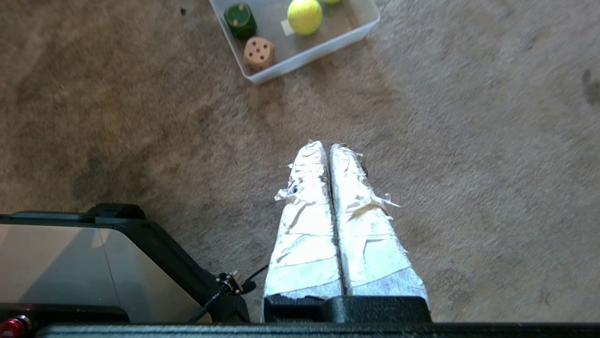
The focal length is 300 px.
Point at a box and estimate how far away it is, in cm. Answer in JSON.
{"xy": [328, 44], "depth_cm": 54.7}
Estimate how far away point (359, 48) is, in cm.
60.8
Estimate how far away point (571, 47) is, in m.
0.61
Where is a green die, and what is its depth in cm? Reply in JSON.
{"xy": [240, 21], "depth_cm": 55.3}
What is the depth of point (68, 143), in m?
0.60
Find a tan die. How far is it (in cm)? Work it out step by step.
Position in the image: (258, 53)
Edges: (258, 37), (258, 71)
Size in the image = 71 - 37 = 34 px
Physical size ~ 6.1 cm
Distance from the camera = focal length * physical size / size in the image = 300 * 6.1 / 34 = 53.8 cm
